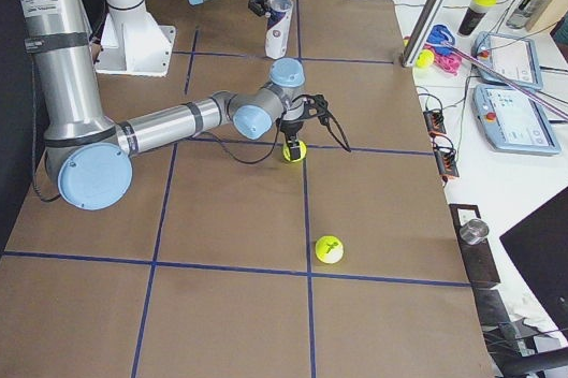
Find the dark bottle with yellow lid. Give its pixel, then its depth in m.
(481, 0), 1.564 m
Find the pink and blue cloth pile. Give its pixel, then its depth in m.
(441, 40), 1.643 m
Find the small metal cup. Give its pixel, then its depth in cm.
(472, 232), 108.0 cm
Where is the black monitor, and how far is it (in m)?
(542, 243), 0.878 m
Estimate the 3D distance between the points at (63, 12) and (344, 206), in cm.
85.4
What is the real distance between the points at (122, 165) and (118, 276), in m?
0.459
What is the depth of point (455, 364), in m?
0.889
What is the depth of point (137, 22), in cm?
132.9
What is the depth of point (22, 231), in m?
1.070
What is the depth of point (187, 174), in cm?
117.9
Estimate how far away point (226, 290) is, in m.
0.980
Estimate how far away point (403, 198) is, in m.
1.129
